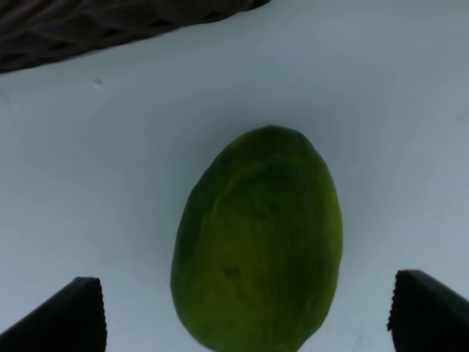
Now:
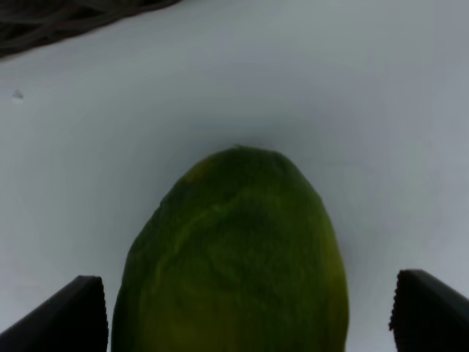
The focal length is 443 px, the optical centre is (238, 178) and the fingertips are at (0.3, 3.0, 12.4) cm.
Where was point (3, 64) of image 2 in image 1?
[86, 57]
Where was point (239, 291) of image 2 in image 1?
[269, 220]
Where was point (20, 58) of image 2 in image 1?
[102, 54]
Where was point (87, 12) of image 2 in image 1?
[160, 22]
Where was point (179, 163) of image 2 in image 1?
[220, 139]
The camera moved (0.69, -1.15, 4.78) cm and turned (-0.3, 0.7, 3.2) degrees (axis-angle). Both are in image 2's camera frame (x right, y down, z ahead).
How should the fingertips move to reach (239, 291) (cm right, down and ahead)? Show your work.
In image 1: (269, 220)
Lens distortion: small
Corrected for the turn = (269, 220) rotated by (0.3, -0.7, -3.2) degrees = (266, 216)
Disparity in y = 216 - 291 = -75 px
Pixels from centre = 216 - 178 = 38 px
Depth = (focal length · move down - pixels from centre · move ahead) / disparity = (443 · (-1.15) - 38 · 4.78) / (-75) = (-509.45 - 181.64) / (-75) = -691.09 / (-75) = 9.2 cm
Right of the camera = (x - centre x) · depth / focal length = (239 - 238) · 9.2 / 443 = 0.0 cm
Down from the camera = (y - centre y) · depth / focal length = (291 - 178) · 9.2 / 443 = 2.3 cm
From the fingertips = (right, down, depth) - fingertips = (0.0, 2.3, 9.2) - (0.3, 3.0, 12.4) = (-0.3, -0.7, -3.2) cm
Between the fingers? no
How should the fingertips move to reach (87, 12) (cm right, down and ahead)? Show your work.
In image 1: (160, 22)
Lens distortion: small
Corrected for the turn = (160, 22) rotated by (0.3, -0.7, -3.2) degrees = (146, 24)
Disparity in x = 146 - 87 = 59 px
Pixels from centre = 146 - 238 = -92 px
Depth = (focal length · move right - pixels from centre · move ahead) / disparity = (443 · 0.69 - (-92) · 4.78) / 59 = (305.67 - (-439.76)) / 59 = 745.43 / 59 = 12.6 cm
Right of the camera = (x - centre x) · depth / focal length = (87 - 238) · 12.6 / 443 = -4.3 cm
Down from the camera = (y - centre y) · depth / focal length = (12 - 178) · 12.6 / 443 = -4.7 cm
From the fingertips = (right, down, depth) - fingertips = (-4.3, -4.7, 12.6) - (0.3, 3.0, 12.4) = (-4.6, -7.7, 0.2) cm
Between the fingers? no
